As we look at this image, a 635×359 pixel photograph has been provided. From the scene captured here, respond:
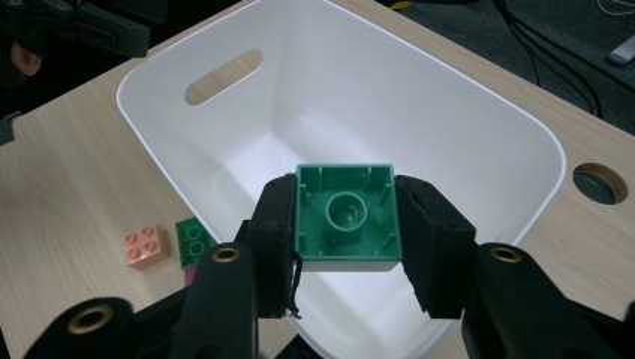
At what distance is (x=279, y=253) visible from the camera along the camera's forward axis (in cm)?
7.3

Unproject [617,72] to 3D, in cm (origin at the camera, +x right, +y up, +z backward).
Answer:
(117.4, 41.7, -126.4)

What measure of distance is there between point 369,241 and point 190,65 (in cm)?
23.3

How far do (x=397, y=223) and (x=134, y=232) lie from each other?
0.320 meters

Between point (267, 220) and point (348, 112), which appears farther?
point (348, 112)

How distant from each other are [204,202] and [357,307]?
0.177m

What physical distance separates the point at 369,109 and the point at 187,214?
21.3cm

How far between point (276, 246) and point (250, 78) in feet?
0.897

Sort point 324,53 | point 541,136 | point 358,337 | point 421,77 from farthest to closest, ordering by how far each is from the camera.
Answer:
1. point 324,53
2. point 358,337
3. point 421,77
4. point 541,136

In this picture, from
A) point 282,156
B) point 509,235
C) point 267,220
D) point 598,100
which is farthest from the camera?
point 598,100

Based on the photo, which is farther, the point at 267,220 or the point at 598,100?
the point at 598,100

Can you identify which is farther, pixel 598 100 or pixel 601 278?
pixel 598 100

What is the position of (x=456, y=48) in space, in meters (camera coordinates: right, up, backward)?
(0.193, 0.182, -0.450)

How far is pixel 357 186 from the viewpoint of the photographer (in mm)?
109

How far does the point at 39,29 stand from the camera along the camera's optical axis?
200mm

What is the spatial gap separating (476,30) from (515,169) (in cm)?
149.8

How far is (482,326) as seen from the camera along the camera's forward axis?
0.219 ft

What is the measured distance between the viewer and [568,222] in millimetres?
311

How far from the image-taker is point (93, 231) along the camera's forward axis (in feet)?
1.094

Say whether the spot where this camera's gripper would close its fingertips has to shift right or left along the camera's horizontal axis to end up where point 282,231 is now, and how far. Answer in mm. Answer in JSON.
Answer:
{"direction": "left", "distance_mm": 17}

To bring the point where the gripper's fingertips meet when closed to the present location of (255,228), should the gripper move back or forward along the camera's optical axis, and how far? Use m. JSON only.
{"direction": "back", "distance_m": 0.040}

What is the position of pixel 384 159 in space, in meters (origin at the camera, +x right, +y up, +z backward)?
(0.070, 0.021, -0.341)

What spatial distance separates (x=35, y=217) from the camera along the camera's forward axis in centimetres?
34.5

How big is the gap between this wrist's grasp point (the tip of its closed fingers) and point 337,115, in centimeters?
25.6

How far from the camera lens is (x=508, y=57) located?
1.336m

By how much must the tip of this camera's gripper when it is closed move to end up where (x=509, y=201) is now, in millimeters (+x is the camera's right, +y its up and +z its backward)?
(121, -8, -106)

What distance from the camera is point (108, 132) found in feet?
1.321
